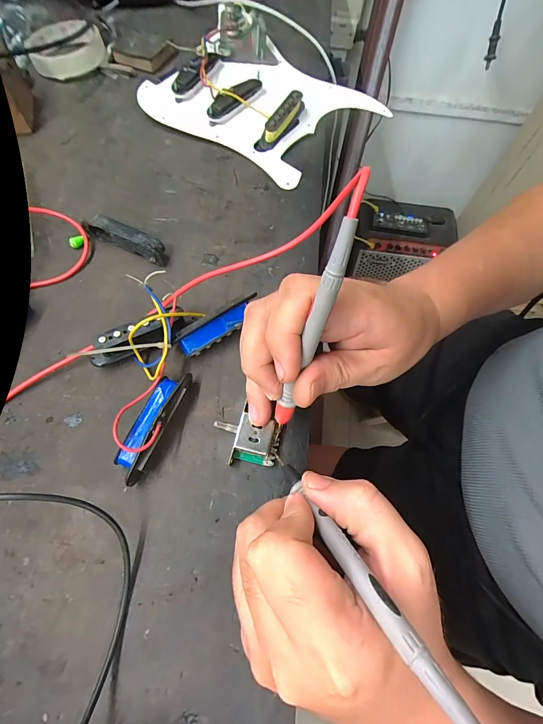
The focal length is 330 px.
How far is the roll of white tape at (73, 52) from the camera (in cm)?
38.7
